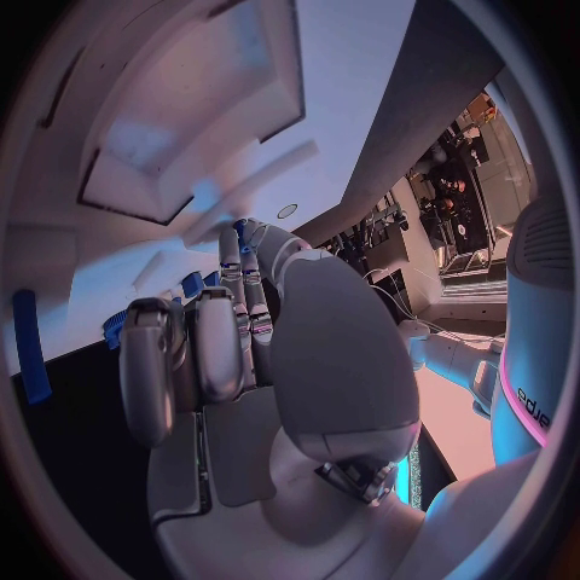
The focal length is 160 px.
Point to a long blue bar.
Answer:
(29, 344)

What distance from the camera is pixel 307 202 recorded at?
0.552ft

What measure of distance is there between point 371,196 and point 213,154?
358 mm

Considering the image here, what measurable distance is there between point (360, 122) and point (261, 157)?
2.90 inches

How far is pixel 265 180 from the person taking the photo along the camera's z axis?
95 mm

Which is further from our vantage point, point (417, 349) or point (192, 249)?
point (417, 349)

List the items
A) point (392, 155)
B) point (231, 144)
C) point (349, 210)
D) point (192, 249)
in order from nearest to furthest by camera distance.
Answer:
point (231, 144) → point (192, 249) → point (392, 155) → point (349, 210)

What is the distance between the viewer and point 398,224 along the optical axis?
1290mm

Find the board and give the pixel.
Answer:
(73,259)

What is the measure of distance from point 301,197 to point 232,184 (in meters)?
0.08

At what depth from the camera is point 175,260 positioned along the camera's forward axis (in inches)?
4.77

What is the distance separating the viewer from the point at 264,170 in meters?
0.09

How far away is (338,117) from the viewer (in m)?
0.07

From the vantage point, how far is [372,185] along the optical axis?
0.794 ft

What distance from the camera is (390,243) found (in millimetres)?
1351

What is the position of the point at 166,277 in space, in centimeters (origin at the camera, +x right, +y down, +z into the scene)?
(-11.6, -1.0, 13.4)

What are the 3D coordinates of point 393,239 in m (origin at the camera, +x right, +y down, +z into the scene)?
(1.037, -0.386, 1.338)

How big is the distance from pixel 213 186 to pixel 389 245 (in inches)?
65.95

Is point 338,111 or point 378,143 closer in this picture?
point 338,111
